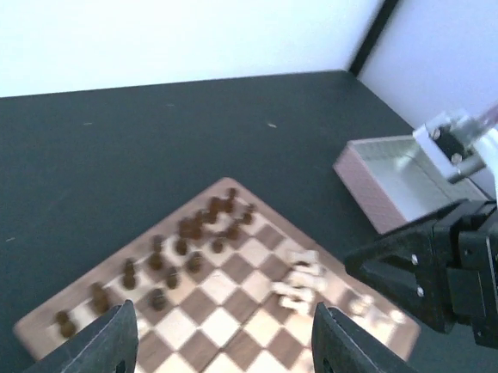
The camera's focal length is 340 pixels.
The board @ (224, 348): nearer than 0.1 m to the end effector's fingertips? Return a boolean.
False
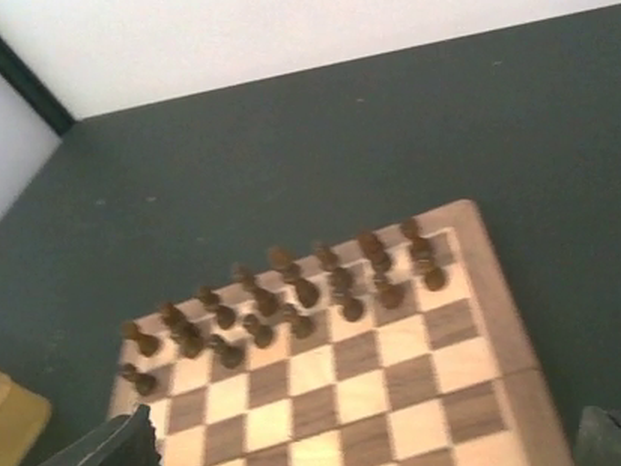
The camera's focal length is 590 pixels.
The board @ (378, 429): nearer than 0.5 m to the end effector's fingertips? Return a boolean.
True
